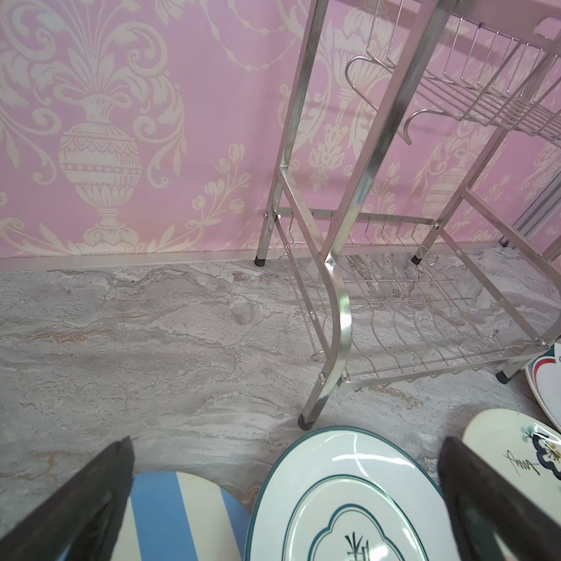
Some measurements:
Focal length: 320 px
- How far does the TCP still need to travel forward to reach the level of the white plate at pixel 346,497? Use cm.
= 10.8
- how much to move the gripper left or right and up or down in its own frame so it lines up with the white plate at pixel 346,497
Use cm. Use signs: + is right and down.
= [5.7, 20.7]
